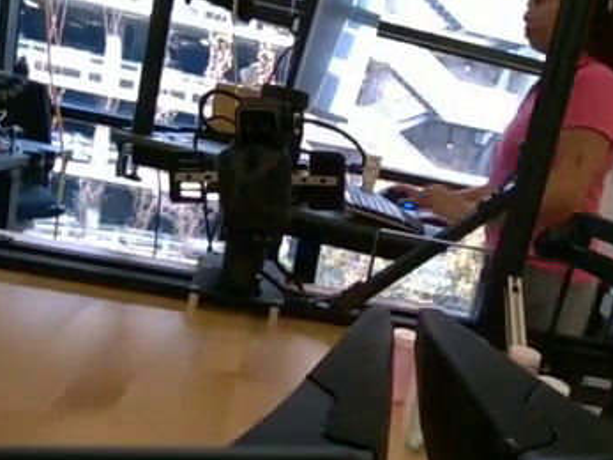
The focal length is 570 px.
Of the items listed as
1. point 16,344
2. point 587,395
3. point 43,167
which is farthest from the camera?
point 43,167

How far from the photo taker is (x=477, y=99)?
273.5cm

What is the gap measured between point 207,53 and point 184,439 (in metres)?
2.258

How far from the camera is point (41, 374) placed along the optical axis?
52.2 cm

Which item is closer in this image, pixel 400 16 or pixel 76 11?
pixel 400 16

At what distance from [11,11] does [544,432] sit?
333.7cm

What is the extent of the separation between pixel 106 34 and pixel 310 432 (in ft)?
10.305

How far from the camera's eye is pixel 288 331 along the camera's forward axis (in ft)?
2.342

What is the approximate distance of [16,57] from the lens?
2.915 metres

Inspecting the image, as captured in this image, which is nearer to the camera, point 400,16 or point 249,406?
point 249,406

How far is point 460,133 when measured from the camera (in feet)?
9.083

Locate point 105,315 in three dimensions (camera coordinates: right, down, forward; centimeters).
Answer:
(-22.8, 9.8, 67.0)

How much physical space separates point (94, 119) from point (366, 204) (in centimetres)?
218.3

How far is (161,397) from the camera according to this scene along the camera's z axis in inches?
20.36

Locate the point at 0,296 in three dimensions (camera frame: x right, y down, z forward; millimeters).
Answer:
(-343, 75, 671)

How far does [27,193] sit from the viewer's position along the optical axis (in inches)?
96.48

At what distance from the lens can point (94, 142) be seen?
9.579ft

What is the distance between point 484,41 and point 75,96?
6.647 feet

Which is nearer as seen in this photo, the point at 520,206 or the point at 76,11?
the point at 520,206

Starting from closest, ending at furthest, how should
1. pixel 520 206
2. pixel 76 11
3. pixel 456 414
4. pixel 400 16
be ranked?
pixel 456 414 < pixel 520 206 < pixel 400 16 < pixel 76 11

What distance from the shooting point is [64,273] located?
2.526ft

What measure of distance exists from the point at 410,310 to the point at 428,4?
225.4cm

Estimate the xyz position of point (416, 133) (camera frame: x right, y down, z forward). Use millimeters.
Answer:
(542, -473, 2784)
